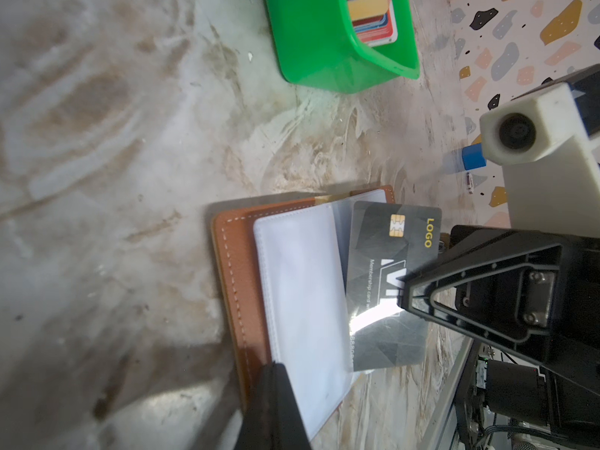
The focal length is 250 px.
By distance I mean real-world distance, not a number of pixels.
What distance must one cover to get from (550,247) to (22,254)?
0.21 metres

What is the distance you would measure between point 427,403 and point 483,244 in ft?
0.54

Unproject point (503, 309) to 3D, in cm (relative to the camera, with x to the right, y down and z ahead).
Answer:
(11.5, 4.5, 15.8)

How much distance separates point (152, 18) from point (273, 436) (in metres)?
0.12

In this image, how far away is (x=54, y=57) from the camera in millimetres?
60

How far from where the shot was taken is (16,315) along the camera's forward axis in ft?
0.16

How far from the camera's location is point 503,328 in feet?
0.50

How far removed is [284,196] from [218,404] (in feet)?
0.28

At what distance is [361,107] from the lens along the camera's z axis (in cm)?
19.8

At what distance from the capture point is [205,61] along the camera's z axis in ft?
0.32

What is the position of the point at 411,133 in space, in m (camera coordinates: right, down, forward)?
(0.114, -0.090, 0.286)

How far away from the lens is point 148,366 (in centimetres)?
6.9

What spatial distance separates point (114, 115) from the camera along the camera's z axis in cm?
7.0

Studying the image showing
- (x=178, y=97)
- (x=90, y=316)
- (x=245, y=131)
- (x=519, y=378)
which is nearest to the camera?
(x=90, y=316)

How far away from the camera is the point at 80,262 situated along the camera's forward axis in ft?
0.20

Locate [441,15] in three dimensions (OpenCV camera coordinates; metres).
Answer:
(0.234, -0.331, 0.473)

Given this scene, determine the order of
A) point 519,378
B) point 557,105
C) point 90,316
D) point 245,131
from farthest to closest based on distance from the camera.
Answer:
point 519,378, point 557,105, point 245,131, point 90,316

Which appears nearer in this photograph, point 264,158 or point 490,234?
point 264,158

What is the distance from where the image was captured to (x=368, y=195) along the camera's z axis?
0.560 ft

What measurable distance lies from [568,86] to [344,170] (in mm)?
109

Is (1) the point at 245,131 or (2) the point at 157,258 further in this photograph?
(1) the point at 245,131

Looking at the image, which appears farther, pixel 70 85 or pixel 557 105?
pixel 557 105

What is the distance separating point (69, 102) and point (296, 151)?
93 millimetres
